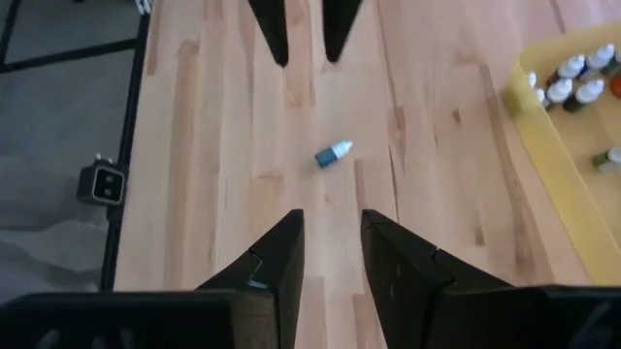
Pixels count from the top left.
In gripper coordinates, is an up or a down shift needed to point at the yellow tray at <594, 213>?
Down.
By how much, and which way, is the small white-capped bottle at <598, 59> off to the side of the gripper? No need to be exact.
Right by 12 inches.
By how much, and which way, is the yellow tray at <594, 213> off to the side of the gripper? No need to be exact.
Right by 9 inches.
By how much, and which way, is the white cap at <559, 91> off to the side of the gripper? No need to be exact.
Right by 10 inches.
